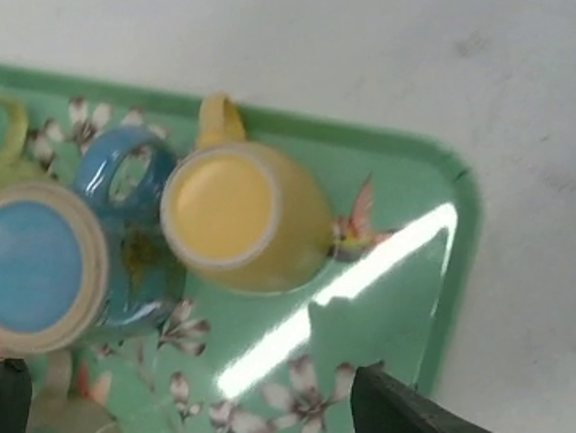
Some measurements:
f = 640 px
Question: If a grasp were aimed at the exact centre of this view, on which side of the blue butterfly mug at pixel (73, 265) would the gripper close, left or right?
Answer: Right

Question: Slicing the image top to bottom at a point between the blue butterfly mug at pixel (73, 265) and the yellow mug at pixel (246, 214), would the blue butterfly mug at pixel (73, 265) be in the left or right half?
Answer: Left

